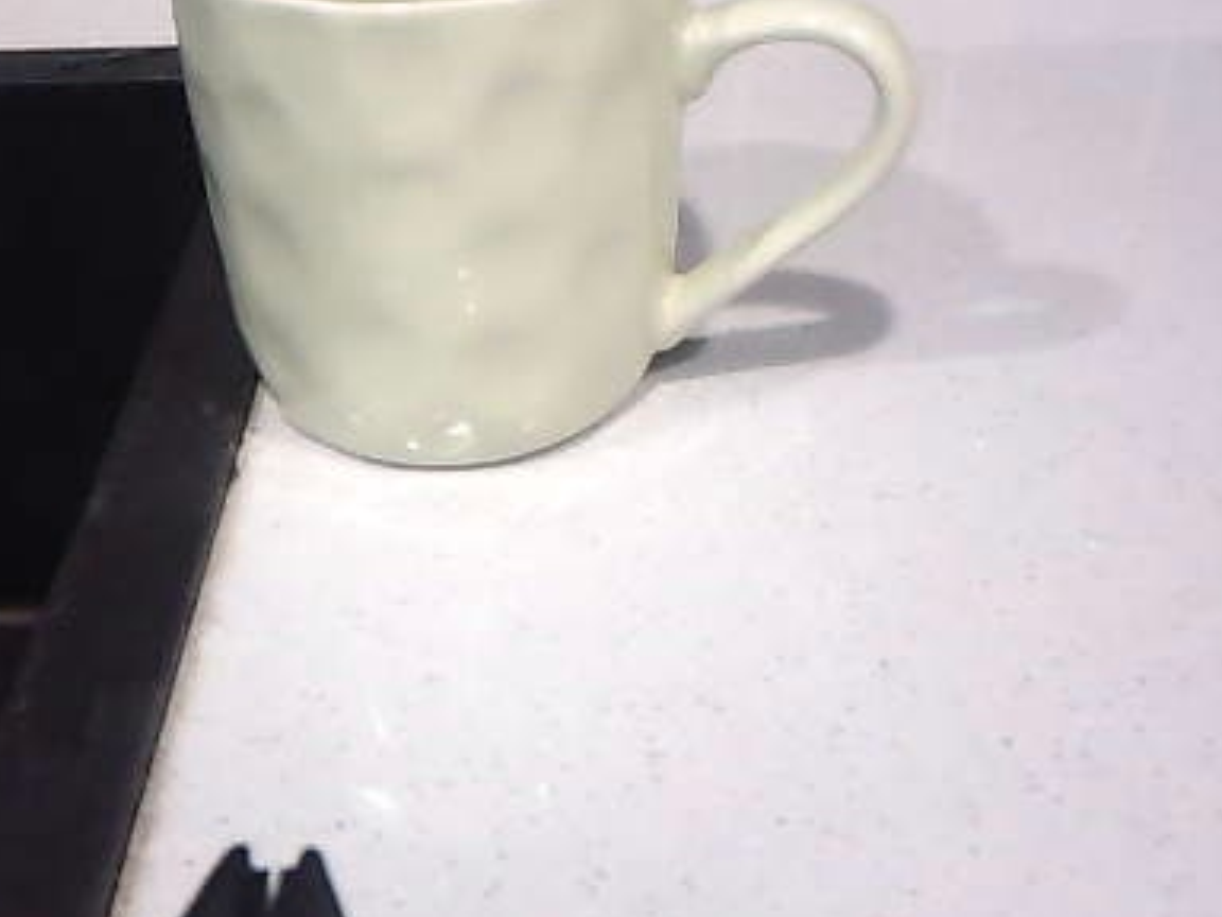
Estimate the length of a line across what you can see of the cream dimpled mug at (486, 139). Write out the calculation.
Physical size ≈ 12.1 cm
Edge pixels: (207, 196), (906, 56)
Size in the image = √((906 - 207)² + (196 - 56)²) = 713 px
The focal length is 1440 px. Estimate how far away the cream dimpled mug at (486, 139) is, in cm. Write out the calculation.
Distance from the camera = focal length × physical size / size in the image = 1440 × 12.1 / 713 = 24.4 cm
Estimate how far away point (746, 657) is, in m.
0.226
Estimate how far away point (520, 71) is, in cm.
21.7
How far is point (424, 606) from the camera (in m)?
0.240
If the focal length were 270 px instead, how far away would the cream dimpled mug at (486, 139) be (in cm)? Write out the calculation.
Distance from the camera = focal length × physical size / size in the image = 270 × 12.1 / 713 = 4.6 cm
